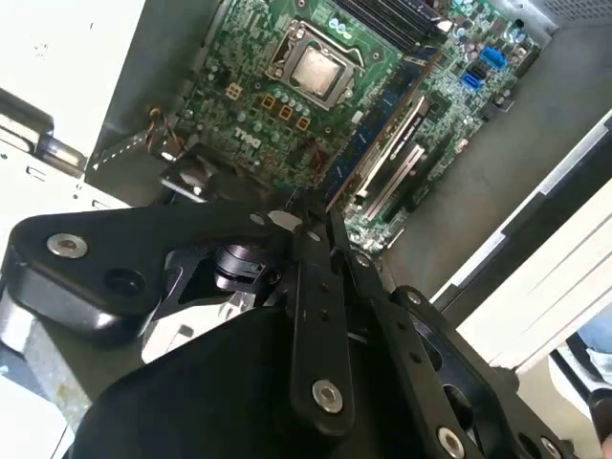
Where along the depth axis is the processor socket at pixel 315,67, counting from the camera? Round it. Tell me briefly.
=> Roughly 33 cm from the viewpoint.
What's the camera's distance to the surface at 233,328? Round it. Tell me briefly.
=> 8 cm, roughly.
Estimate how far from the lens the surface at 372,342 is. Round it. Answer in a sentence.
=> It's 9 cm away.
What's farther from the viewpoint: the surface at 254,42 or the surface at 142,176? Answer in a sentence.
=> The surface at 254,42 is more distant.
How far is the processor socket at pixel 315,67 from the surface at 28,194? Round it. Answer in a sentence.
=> I'd say 23 cm.
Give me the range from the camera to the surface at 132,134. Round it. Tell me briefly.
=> 27 cm, roughly.
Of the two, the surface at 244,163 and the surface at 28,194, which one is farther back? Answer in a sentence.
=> The surface at 244,163 is farther.
